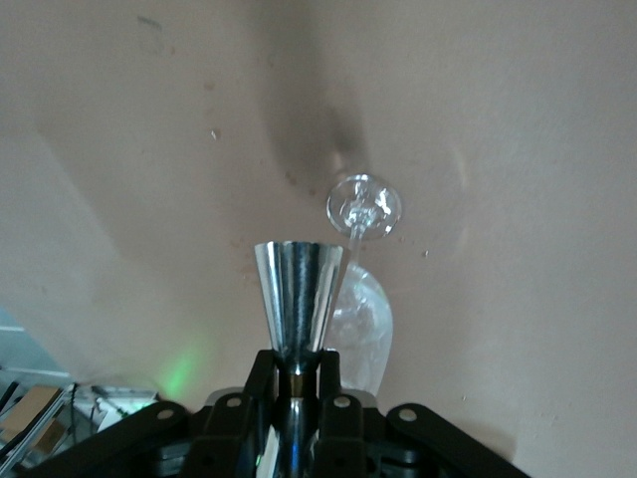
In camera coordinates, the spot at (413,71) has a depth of 27.7 centimetres.
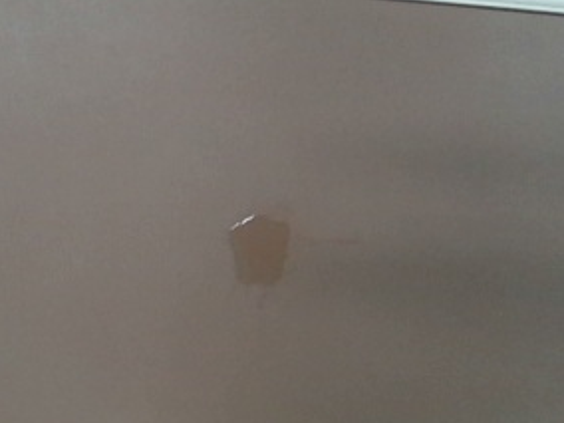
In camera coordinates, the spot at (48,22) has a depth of 58.7 centimetres.
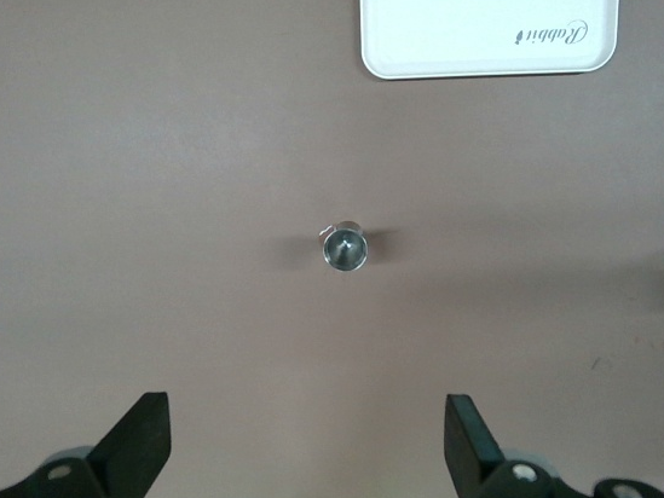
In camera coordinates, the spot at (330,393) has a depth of 65.9 centimetres.
